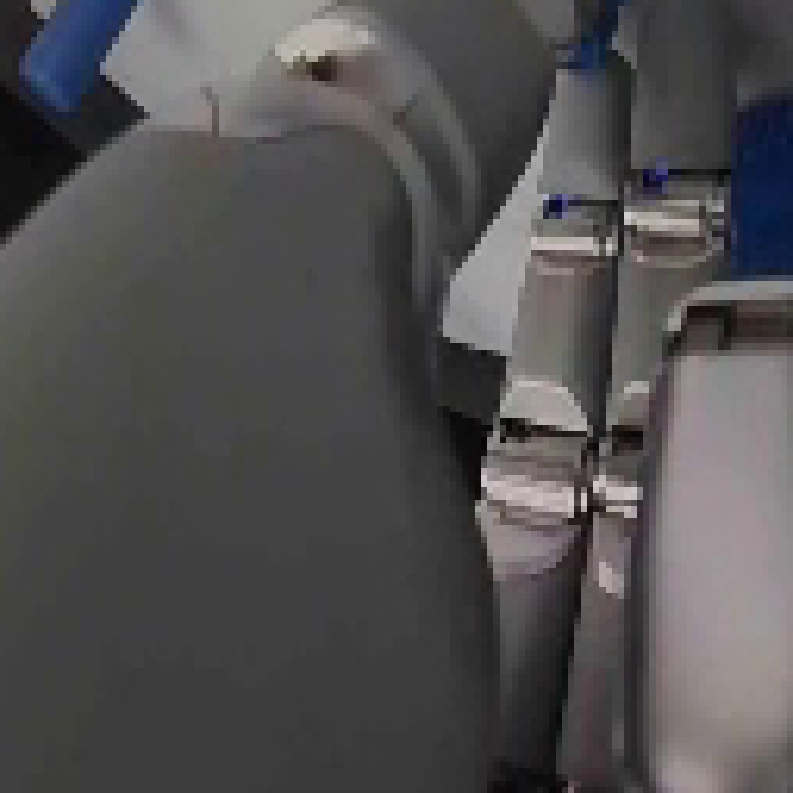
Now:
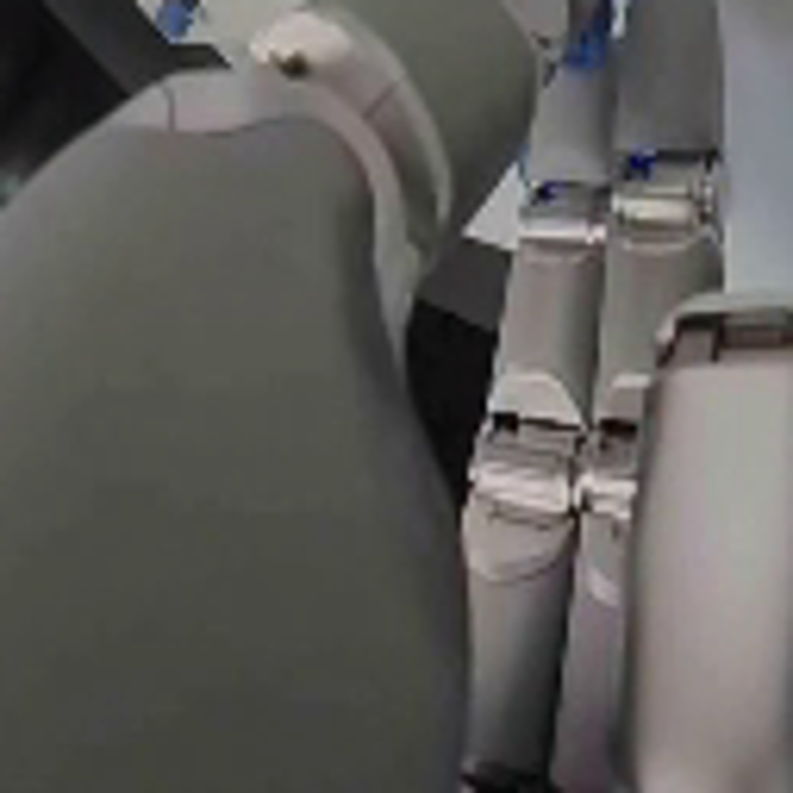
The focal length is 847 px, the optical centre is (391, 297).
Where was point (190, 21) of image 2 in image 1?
hidden
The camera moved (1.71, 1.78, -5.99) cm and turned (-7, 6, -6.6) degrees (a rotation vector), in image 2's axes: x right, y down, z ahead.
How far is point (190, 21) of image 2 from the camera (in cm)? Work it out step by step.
In image 1: hidden, so can't triangulate
Depth ≈ 30.7 cm
